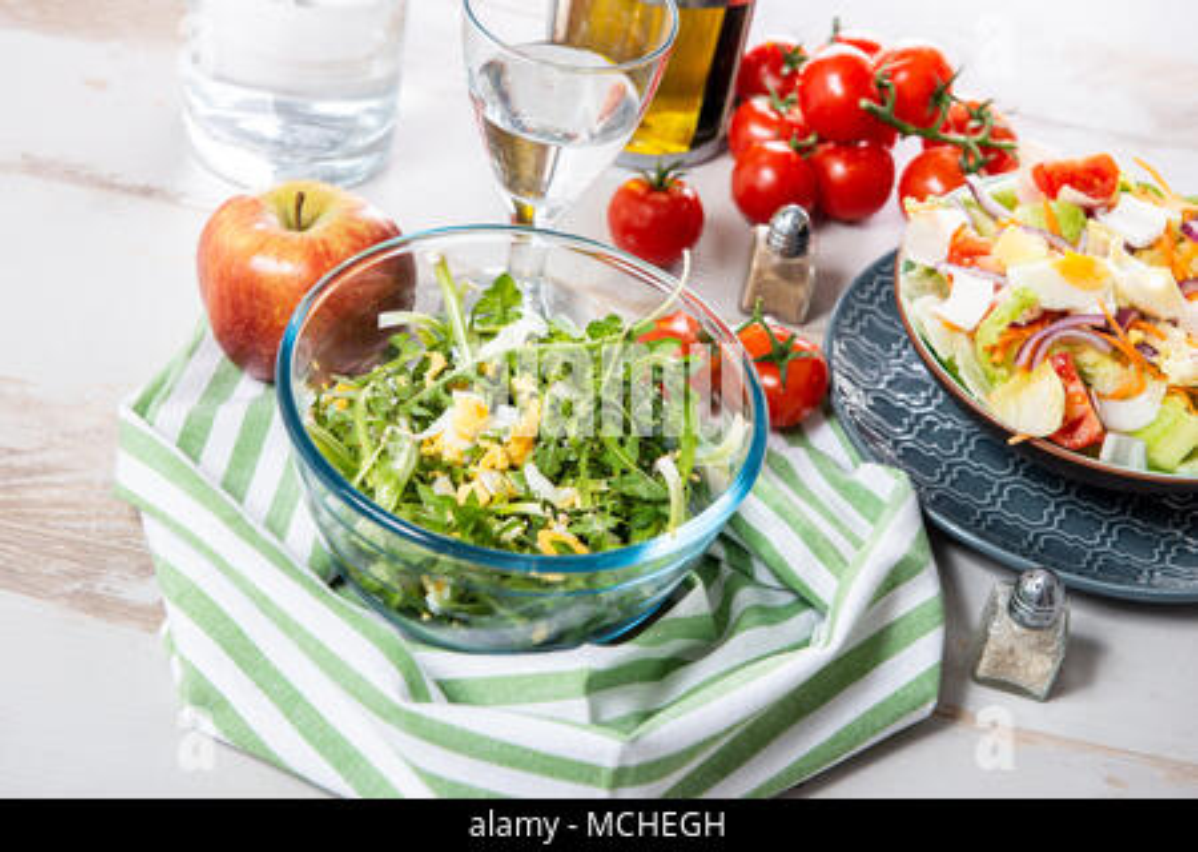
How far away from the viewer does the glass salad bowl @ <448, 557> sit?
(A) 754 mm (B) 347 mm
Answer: (A)
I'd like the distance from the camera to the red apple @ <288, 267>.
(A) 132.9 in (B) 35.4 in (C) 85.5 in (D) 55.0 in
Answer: (B)
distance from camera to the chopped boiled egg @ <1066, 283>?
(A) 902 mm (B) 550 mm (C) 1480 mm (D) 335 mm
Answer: (A)
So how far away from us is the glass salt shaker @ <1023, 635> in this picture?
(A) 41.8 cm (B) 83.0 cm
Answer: (B)
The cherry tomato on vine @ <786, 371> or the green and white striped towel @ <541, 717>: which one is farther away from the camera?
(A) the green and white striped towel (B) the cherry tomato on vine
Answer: (B)
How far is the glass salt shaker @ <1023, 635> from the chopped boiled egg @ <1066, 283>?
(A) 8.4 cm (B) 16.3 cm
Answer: (B)
